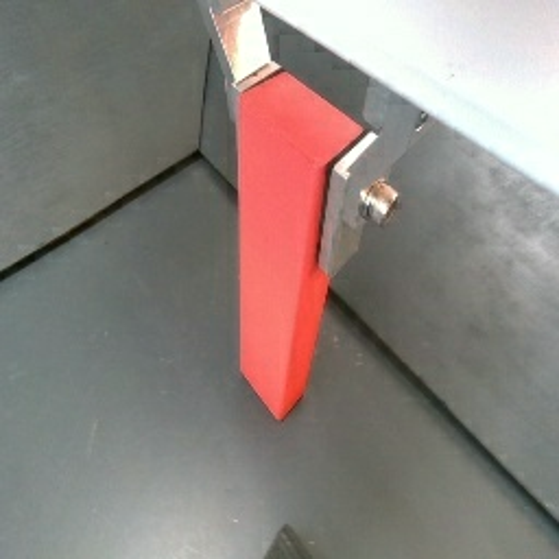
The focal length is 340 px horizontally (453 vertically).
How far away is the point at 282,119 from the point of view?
0.121 m

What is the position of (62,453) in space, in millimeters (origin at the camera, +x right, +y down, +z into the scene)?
(-130, 79, 208)

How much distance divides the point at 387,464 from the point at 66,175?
299 millimetres

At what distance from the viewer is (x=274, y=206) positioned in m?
0.134

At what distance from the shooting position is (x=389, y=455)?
8.52 inches

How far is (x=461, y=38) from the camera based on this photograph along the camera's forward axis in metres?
0.065

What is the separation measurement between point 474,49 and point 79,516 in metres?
0.237

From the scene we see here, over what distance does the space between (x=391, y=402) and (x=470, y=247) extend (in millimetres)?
93

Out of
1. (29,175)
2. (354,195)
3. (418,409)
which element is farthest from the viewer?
(29,175)

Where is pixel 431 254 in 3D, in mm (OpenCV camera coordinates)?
(108, -14, 232)

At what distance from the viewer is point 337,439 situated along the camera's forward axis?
0.220 metres

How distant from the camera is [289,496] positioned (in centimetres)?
20.2

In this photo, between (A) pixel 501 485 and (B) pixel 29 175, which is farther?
(B) pixel 29 175

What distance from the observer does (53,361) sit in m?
0.238

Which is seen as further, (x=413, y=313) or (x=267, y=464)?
(x=413, y=313)

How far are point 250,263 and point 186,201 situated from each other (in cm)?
17.6

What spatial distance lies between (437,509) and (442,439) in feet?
0.113

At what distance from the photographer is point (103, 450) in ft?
0.690

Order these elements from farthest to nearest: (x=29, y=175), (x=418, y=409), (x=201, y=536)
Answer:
(x=29, y=175)
(x=418, y=409)
(x=201, y=536)

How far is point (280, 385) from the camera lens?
20.2 centimetres

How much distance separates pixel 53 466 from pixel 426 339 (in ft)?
0.800

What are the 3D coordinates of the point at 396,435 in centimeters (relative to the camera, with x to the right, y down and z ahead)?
(8.1, 7.6, 22.3)

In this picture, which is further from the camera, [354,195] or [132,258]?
[132,258]
